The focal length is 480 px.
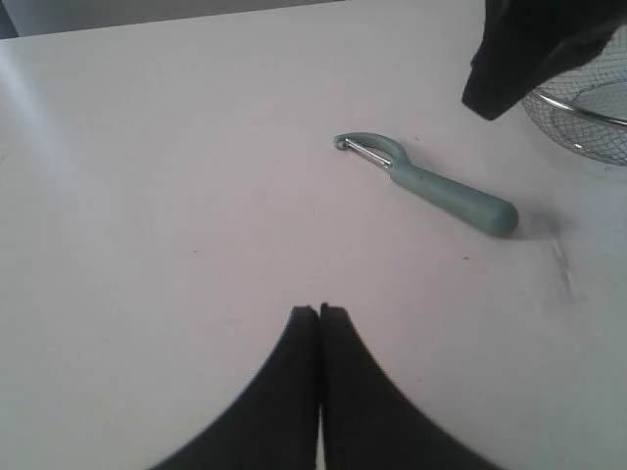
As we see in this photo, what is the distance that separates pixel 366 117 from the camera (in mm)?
433

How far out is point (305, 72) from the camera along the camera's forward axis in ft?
1.697

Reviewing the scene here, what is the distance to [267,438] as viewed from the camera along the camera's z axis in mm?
66

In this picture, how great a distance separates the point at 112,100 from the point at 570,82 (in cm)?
44.4

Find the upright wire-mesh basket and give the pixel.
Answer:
(598, 121)

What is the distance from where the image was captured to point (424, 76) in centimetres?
48.8

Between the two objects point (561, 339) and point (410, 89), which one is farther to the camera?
point (410, 89)

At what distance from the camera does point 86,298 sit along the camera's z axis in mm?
295

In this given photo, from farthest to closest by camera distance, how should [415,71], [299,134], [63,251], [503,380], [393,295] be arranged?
[415,71]
[299,134]
[63,251]
[393,295]
[503,380]

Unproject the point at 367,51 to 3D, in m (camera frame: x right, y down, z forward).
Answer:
(0.064, -0.185, 0.552)

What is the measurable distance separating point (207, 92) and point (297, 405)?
0.464 m

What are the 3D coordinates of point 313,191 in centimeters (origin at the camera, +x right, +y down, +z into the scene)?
(0.1, -1.6, 35.9)

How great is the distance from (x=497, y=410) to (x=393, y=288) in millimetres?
84

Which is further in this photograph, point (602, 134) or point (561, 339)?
point (602, 134)

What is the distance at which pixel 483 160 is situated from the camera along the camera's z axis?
371mm

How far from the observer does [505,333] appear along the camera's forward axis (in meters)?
0.253

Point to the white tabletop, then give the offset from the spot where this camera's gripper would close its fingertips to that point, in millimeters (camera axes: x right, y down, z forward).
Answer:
(148,196), offset (-127, -45, 250)

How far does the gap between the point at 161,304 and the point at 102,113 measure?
27.3 centimetres

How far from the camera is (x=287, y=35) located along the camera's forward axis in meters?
0.607
